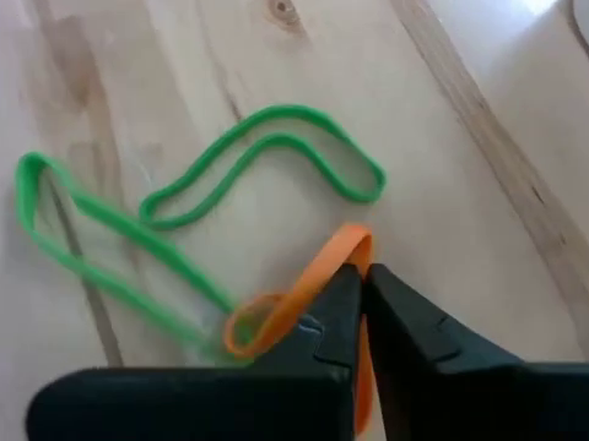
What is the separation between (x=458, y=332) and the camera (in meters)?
0.07

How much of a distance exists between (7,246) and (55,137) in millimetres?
33

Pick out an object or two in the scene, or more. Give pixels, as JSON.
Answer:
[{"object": "orange rubber band", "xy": [307, 294]}, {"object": "green rubber band", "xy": [205, 195]}]

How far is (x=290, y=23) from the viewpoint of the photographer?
5.09 inches

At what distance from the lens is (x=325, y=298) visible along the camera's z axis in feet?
0.27

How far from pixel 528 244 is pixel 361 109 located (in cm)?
6.5

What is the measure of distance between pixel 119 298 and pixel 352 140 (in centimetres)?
7.9

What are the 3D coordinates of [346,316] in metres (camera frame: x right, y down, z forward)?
(0.010, 0.018, 0.074)

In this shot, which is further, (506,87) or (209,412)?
(506,87)

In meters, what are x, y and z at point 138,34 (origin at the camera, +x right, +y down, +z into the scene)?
(-0.048, -0.058, 0.128)

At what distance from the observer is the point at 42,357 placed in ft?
0.35

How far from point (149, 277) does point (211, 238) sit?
0.063 feet

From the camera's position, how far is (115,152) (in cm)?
12.0

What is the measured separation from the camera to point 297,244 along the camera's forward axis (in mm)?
113

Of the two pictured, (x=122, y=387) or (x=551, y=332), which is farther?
(x=551, y=332)

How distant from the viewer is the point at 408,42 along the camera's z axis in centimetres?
12.8

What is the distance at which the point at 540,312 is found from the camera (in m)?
0.11
